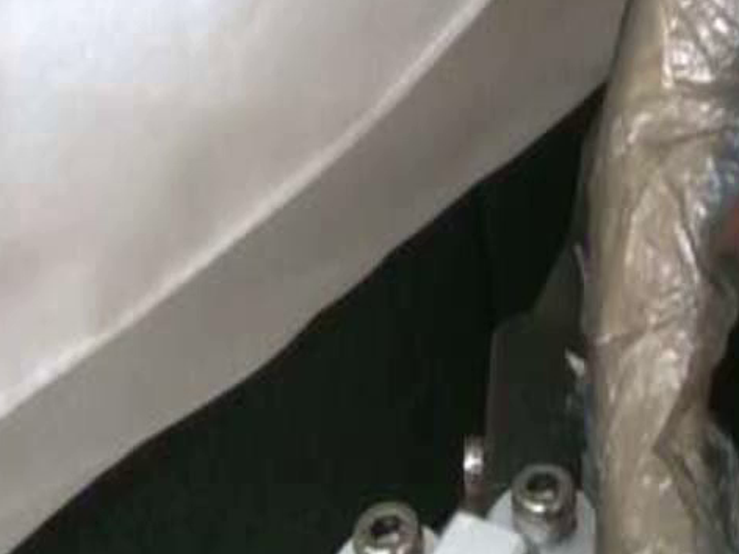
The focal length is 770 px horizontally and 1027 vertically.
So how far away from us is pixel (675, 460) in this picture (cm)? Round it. Approximately 8cm.
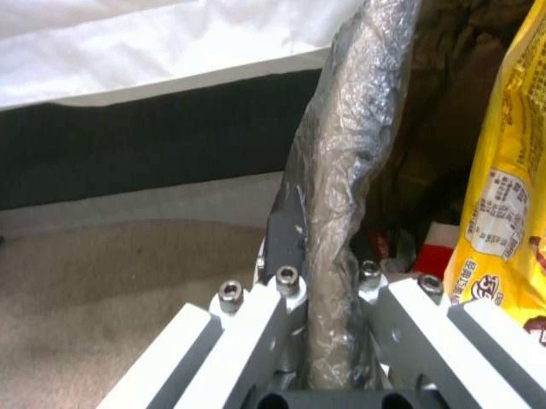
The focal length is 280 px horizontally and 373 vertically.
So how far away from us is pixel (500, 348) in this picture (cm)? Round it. Approximately 6cm.
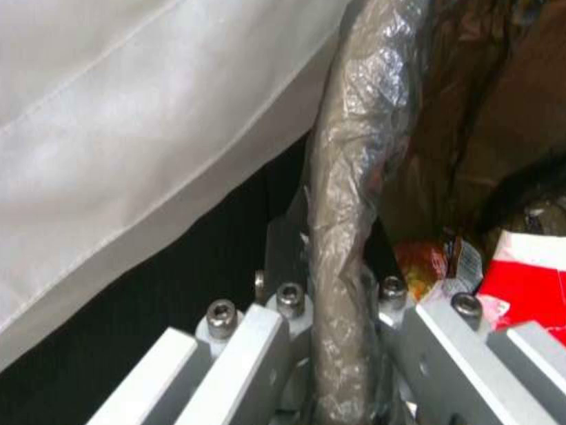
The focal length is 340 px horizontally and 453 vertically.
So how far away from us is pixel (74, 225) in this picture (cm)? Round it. Approximately 11cm.
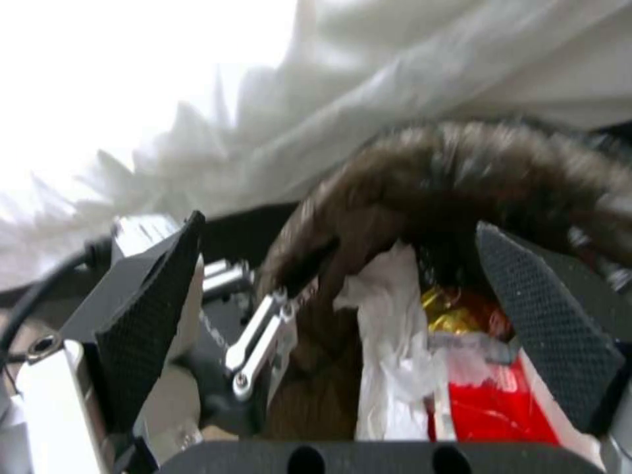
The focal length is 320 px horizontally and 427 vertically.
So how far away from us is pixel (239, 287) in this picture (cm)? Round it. Approximately 21cm.
